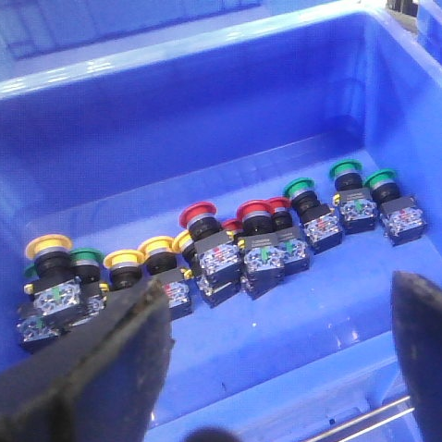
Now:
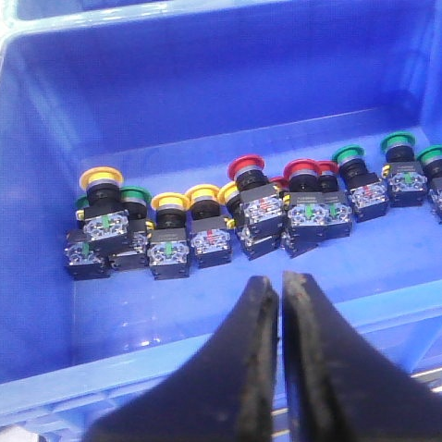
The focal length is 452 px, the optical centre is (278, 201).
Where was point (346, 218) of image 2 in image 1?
[303, 254]
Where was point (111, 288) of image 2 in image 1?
hidden
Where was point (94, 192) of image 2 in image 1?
[42, 263]
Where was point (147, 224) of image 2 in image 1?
[101, 286]
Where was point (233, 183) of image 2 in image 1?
[186, 232]
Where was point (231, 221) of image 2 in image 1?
[188, 271]
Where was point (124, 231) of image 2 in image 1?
[77, 301]
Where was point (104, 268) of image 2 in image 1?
[60, 338]
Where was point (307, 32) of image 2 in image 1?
[243, 74]
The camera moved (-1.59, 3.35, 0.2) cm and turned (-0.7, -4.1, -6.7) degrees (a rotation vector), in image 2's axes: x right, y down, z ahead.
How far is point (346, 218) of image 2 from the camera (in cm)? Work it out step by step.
Same point in image 1: (303, 254)
Lens distortion: small
Corrected for the turn = (303, 254) rotated by (0.7, 4.1, 6.7) degrees = (329, 253)
Parallax in y = 253 − 218 = 35 px
Pixels from centre = 253 − 201 = 52 px
Depth = (focal length × move down − pixels from centre × move ahead) ÷ parallax = (452 × 3.35 − 52 × 0.2) ÷ 35 = (1514.2 − 10.4) ÷ 35 = 1503.8 ÷ 35 = 43.0 cm
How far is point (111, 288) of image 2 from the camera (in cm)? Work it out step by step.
Same point in image 1: hidden, so can't triangulate
Depth by eye ≈ 42.0 cm
